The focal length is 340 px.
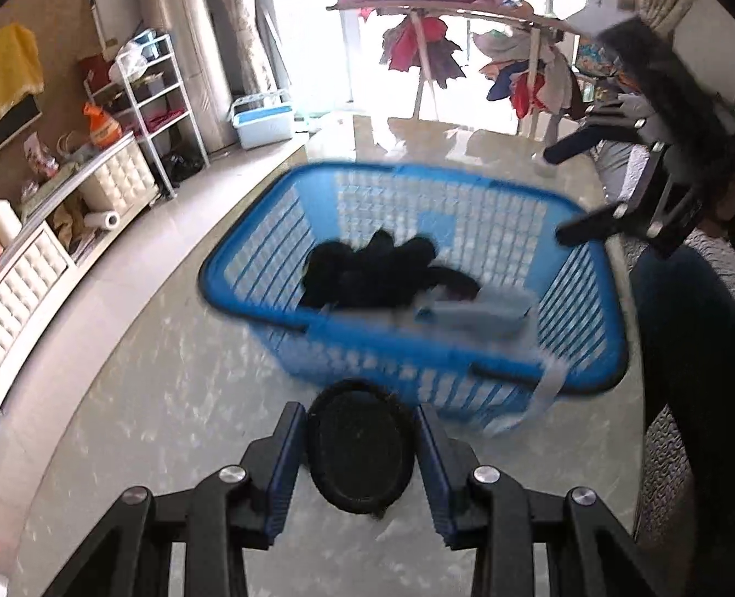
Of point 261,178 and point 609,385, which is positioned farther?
point 261,178

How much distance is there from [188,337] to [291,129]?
1659mm

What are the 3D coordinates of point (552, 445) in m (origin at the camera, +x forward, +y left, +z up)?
(0.235, -0.159, -0.121)

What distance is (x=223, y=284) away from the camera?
20.8 centimetres

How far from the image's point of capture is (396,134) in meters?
0.636

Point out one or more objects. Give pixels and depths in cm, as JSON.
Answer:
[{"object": "pale marble table", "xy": [143, 438], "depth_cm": 26.0}, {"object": "clothes rack", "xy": [419, 42], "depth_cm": 73.2}, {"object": "black plush toy", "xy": [374, 276], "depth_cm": 26.9}, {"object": "blue plastic laundry basket", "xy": [264, 241], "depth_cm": 25.7}]

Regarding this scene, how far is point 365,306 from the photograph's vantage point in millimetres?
275

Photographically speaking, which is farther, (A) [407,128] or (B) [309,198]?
(A) [407,128]

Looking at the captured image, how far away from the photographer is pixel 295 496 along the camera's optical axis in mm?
226

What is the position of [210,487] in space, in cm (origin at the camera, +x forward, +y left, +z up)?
(6.5, 3.8, -4.5)

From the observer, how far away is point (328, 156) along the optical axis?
1.913ft

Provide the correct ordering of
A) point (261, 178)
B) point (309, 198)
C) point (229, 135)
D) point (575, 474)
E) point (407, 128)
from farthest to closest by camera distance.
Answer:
point (229, 135)
point (261, 178)
point (407, 128)
point (309, 198)
point (575, 474)

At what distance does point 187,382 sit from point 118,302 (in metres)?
1.015

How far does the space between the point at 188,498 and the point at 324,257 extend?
241 mm

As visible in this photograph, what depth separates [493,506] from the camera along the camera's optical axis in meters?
0.061

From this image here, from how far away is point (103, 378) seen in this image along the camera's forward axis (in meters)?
0.306

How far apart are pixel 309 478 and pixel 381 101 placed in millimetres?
1999

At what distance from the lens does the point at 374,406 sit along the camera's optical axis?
12.2cm
